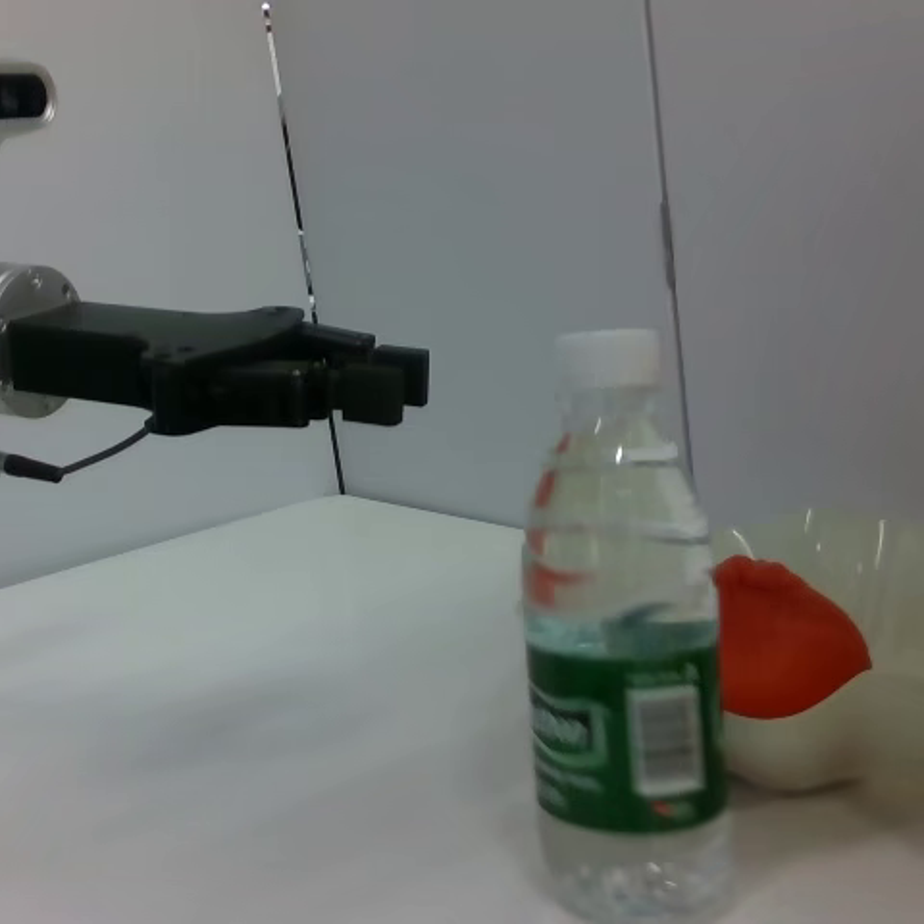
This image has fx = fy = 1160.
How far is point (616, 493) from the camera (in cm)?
32.5
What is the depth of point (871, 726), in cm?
38.8
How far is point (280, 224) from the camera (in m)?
0.95
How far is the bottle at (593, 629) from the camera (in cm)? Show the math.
Physical size ≈ 5.3 cm
Edges: (526, 633), (717, 623)
Size in pixels = √((717 − 526)² + (633 − 623)²) = 191 px
Distance from the camera = focal length × physical size / size in pixels = 1160 × 5.3 / 191 = 32.2 cm
